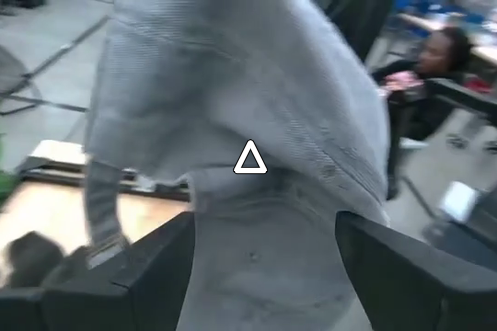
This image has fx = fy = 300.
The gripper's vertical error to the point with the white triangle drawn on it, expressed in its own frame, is 18 mm up.
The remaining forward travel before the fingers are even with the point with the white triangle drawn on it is 20 mm.
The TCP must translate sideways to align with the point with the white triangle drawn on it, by 3 mm to the left.
